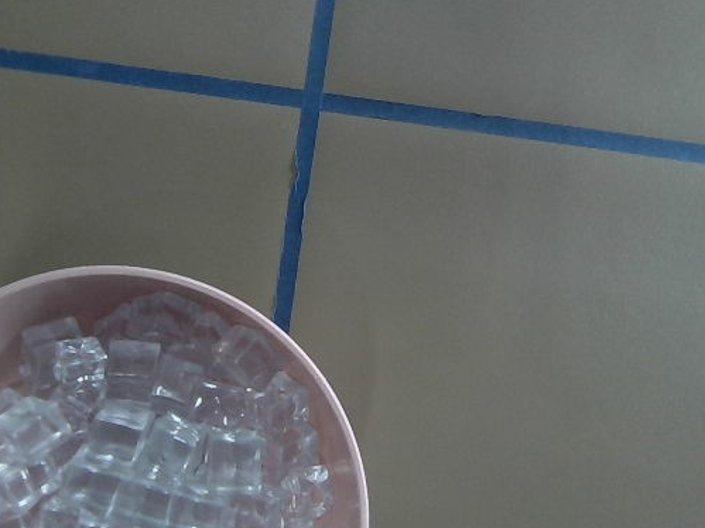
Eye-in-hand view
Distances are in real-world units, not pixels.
**What is the distance between point [86, 172] and point [266, 414], measured point to point?**
0.162m

**Give a pixel on a pink bowl, and its distance along the optical axis in metres. Not visible? Then just say "can't see it".**
[355, 516], 0.276m

**Depth reading at point [431, 21]?**
0.352m

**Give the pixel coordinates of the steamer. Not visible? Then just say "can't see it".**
can't see it

